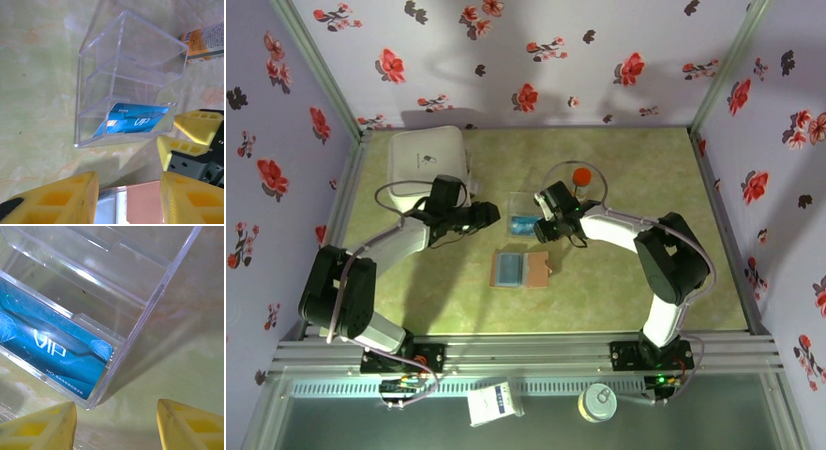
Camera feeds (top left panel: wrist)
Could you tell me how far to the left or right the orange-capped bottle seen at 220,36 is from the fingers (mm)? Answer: right: 130 millimetres
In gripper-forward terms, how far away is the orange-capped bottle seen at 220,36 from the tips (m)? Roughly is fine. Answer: 0.22 metres
